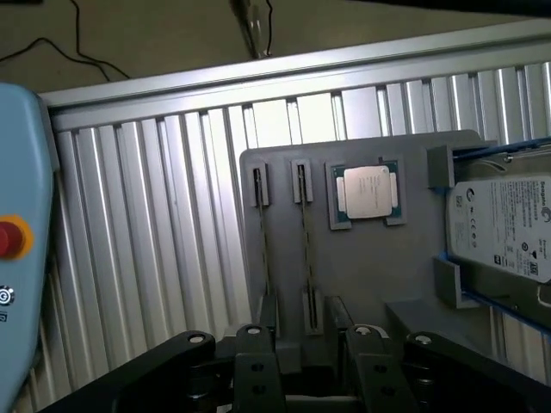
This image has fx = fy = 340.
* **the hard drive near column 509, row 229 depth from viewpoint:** 20.7 cm
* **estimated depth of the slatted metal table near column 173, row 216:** 31.3 cm
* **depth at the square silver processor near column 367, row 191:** 28.0 cm
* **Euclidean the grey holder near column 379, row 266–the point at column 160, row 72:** 111.6 cm
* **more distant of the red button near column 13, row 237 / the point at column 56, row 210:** the point at column 56, row 210
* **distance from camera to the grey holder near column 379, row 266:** 29.6 cm
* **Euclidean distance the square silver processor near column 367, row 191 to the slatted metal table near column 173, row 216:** 17.4 cm
